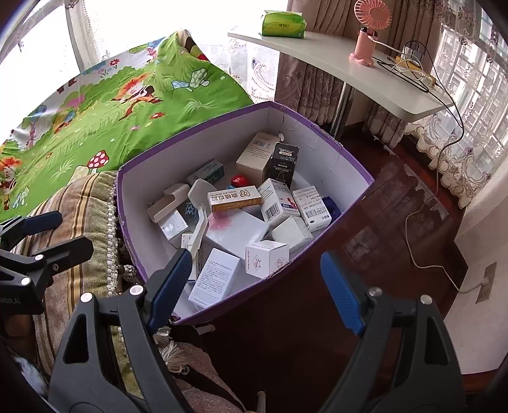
1. Is the white plastic brush handle or the white desk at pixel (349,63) the nearer one?
the white plastic brush handle
2. Is the tall beige carton at pixel (255,155) or the black carton at pixel (284,162) the nearer one?
the black carton
3. What's the minimum gripper opening that fits around the black carton at pixel (284,162) in cm?
4.1 centimetres
